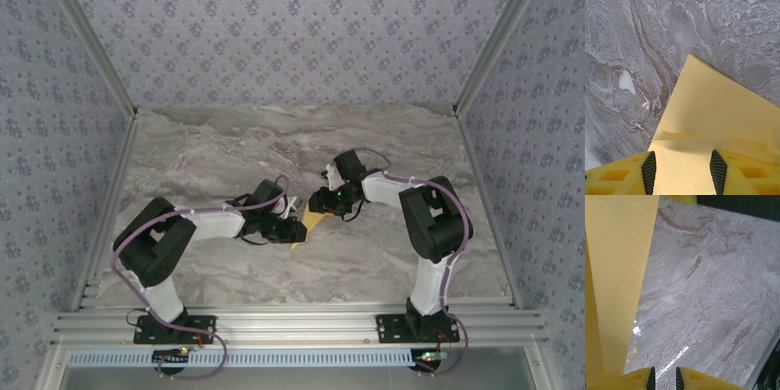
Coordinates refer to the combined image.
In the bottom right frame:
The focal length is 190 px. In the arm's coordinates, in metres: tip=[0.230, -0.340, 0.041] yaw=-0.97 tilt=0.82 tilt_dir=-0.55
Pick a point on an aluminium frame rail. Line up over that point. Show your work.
Aluminium frame rail: at (776, 337)
Spot straight below the gripper: (632, 359)
Offset right in the picture ≈ 0.317 m
Offset up in the picture ≈ -0.055 m, ignoring height (the point only appears above the landing spot because of the viewpoint)
Picture right, in the arm's axes = (cos(yaw), sin(yaw)) = (cos(-0.97), sin(-0.97)) = (0.565, -0.825)
Picture up, in the arm's axes = (-sin(yaw), cos(yaw)) = (0.825, 0.565)
Move = offset right × picture right + offset up × picture up = 0.317 × (0.565, -0.825) + (-0.055) × (0.825, 0.565) = (0.134, -0.293) m
New position = tip + move = (0.230, -0.340) + (0.134, -0.293) = (0.364, -0.633) m
Distance to move = √(0.134² + (-0.293)²) = 0.322 m
Lined up before moving (within 0.02 m)? 0.322 ≥ 0.02, so no
